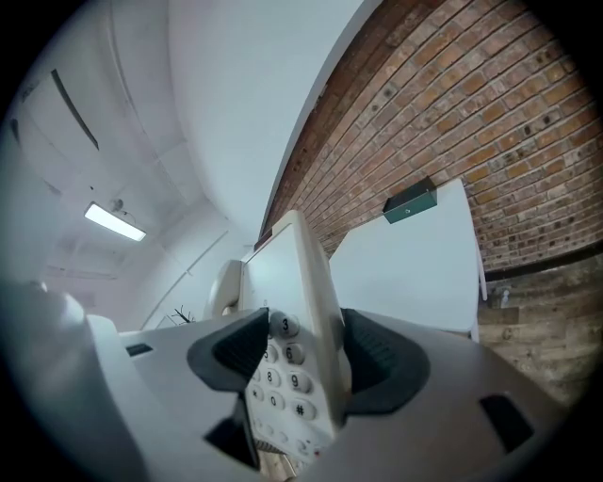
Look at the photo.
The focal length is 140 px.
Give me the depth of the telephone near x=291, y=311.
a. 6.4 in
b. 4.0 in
b. 4.0 in
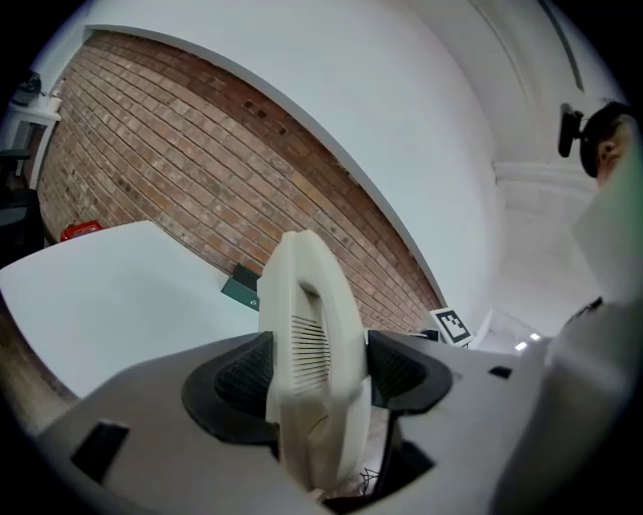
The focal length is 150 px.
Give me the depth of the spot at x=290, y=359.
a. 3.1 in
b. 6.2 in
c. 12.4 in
a. 3.1 in
